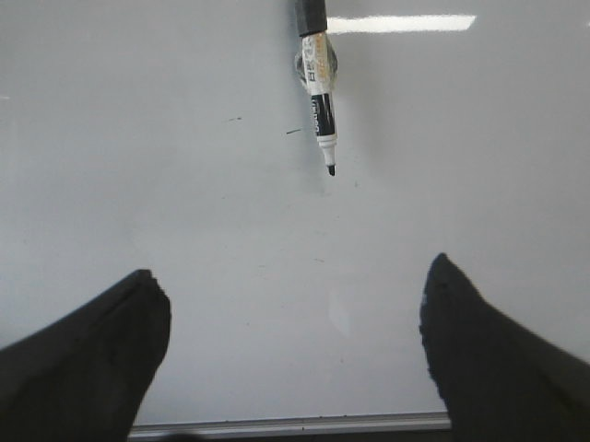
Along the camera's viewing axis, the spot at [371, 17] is 31.9 cm out.
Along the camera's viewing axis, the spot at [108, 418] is 8.7 cm out.
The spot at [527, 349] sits 7.9 cm from the camera.
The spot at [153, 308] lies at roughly 10.5 cm from the camera.
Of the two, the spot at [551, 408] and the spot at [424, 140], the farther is the spot at [424, 140].
